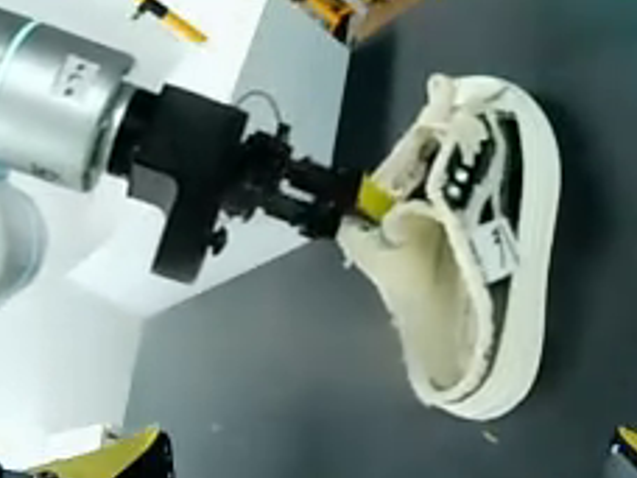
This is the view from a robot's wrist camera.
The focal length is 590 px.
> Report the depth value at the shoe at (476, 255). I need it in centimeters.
33.6 centimeters.
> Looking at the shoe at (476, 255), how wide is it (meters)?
0.135 meters.
